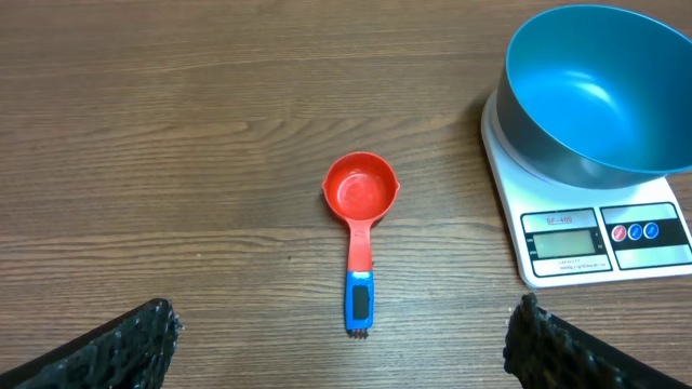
- Range to the surface at x=475, y=296?
- 0.298 m.
- What depth would a depth sensor at the camera report for the surface at x=374, y=185?
- 0.325 m.
- Find the depth of the surface at x=184, y=366.
- 0.275 m.
- What distance is the surface at x=168, y=108 from the camera at?
- 0.385 m.
- depth of the surface at x=550, y=238
- 0.300 m.
